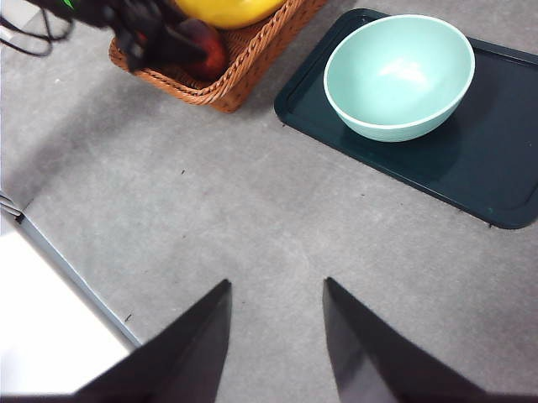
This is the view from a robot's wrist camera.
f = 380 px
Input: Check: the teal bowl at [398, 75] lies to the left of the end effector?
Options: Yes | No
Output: No
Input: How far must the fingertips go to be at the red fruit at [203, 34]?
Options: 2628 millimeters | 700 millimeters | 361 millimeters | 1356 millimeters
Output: 361 millimeters
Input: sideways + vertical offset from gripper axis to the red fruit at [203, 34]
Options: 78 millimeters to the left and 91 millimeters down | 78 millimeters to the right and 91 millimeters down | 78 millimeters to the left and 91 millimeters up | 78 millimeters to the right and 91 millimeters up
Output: 78 millimeters to the left and 91 millimeters up
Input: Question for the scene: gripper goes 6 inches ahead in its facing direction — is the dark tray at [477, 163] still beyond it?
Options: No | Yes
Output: Yes
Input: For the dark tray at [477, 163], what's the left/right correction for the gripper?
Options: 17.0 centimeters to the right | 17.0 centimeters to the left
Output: 17.0 centimeters to the right
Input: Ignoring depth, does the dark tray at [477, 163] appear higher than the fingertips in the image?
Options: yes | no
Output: yes
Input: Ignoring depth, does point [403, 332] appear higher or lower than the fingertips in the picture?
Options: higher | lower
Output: lower
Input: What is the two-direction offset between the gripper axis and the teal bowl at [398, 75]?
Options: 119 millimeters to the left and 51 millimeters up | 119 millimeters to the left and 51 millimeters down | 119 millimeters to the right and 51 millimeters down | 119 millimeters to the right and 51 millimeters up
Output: 119 millimeters to the right and 51 millimeters up
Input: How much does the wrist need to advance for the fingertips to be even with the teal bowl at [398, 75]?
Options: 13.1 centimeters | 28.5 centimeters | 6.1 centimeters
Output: 28.5 centimeters
